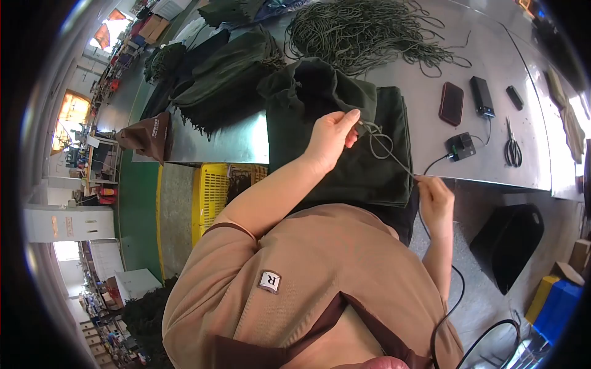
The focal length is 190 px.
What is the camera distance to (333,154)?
12.54 inches

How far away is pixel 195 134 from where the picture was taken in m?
0.662

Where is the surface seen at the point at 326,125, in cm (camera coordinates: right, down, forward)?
(2.5, -10.1, 31.7)

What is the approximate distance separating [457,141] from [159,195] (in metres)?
2.366

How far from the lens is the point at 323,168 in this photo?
323mm

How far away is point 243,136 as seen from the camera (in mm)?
605

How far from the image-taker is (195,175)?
4.456 ft

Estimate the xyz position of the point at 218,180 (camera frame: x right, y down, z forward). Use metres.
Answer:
(-0.638, -0.017, 1.171)

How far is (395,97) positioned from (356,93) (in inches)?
4.93

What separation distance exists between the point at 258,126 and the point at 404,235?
569 mm

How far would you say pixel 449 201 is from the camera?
278 millimetres

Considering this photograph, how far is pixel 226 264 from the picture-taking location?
20.1 cm

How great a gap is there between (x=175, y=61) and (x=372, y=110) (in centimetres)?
116.9

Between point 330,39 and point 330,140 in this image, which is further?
point 330,39

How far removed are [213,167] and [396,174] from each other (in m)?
1.039

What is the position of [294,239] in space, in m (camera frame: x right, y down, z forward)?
(-0.026, 0.082, 0.266)

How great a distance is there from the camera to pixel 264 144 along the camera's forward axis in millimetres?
586

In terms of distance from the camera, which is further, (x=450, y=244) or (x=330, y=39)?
(x=330, y=39)

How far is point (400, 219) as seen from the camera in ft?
1.559

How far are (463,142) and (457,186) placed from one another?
0.721 m
